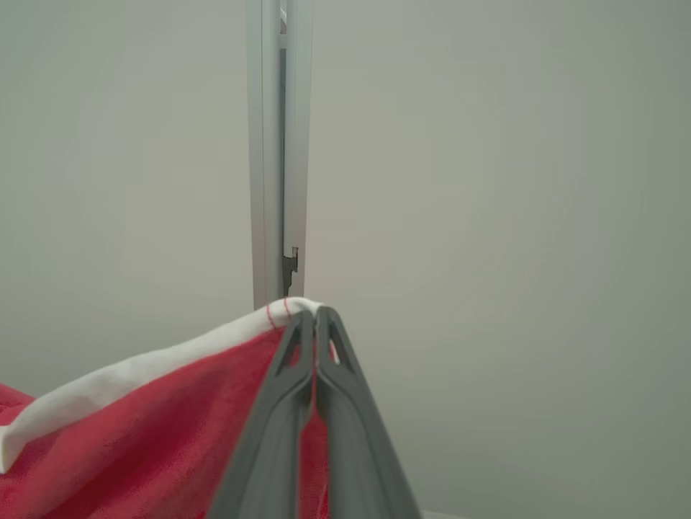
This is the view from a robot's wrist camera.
Of the two, the spot at (542, 48) and the spot at (490, 386), which is closest to the camera?
[A] the spot at (542, 48)
[B] the spot at (490, 386)
-> A
I want to know how far the spot at (287, 103) is from the camera.
[A] 28 cm
[B] 17 cm
[C] 45 cm
-> C
Give me the depth of the spot at (589, 455).
[A] 48 cm
[B] 25 cm
-> A
Quick one: depth of the spot at (529, 347)?
[A] 22 cm
[B] 95 cm
[C] 46 cm
[D] 195 cm
-> C
Based on this photo, what's the distance between the spot at (529, 347) and the spot at (589, 455)?
[A] 4 cm
[B] 18 cm
[C] 8 cm
-> B
How far does the camera sit from the spot at (412, 120)?
[A] 9 cm
[B] 20 cm
[C] 43 cm
-> C
What depth would a depth sensor at the camera report for the spot at (445, 194)?
[A] 28 cm
[B] 44 cm
-> B
